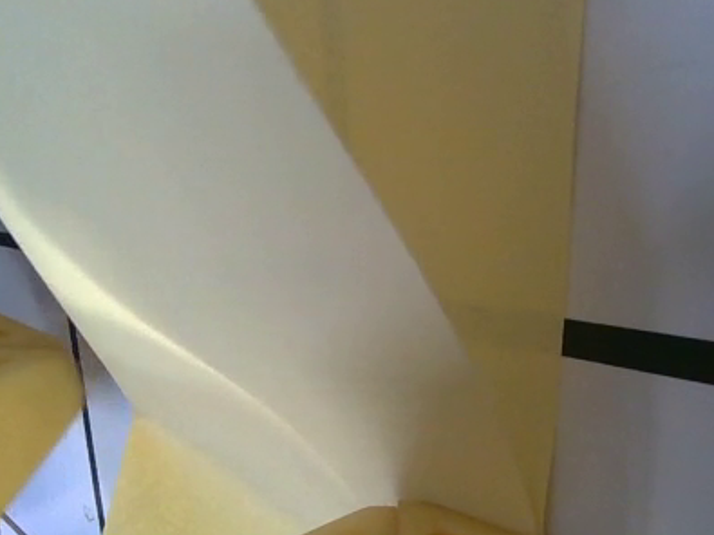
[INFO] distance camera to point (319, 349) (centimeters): 9.3
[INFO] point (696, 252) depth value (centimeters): 6.0
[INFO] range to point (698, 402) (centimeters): 6.2
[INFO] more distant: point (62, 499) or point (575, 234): point (62, 499)
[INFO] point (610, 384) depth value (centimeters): 6.9
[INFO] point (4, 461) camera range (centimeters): 13.9
